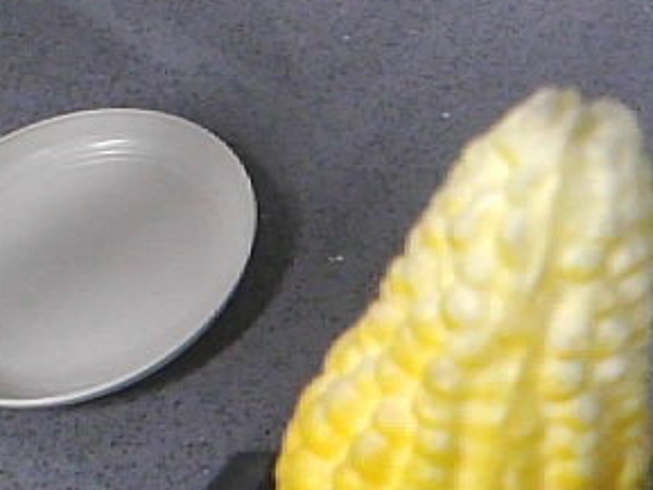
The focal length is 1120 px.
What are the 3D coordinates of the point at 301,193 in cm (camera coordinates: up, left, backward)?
(3.0, 1.4, -65.5)

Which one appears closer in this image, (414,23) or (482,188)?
(482,188)

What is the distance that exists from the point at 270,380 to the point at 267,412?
18mm

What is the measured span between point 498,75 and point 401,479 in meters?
0.60

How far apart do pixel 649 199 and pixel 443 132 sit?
0.57 meters

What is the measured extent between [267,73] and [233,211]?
123 mm

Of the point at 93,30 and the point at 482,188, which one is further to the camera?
the point at 93,30

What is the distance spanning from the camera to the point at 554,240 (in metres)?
0.10

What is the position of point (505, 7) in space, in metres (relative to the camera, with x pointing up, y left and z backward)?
(0.153, -0.115, -0.717)

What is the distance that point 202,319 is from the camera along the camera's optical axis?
60.5 cm

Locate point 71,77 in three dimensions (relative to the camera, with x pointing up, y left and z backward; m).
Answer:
(0.111, 0.167, -0.775)

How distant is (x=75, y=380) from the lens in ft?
2.01

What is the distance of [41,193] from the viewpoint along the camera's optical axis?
705 millimetres

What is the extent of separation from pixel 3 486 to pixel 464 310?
531mm

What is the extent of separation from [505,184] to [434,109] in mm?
583

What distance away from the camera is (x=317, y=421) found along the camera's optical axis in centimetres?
10.8

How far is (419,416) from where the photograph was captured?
100mm

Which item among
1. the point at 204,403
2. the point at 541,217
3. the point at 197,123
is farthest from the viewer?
the point at 197,123

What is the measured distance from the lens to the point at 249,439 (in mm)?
567

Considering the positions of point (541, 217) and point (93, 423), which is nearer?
point (541, 217)

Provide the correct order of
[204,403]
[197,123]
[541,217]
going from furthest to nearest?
[197,123]
[204,403]
[541,217]

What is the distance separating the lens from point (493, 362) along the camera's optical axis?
9.8 cm

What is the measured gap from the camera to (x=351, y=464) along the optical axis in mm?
103
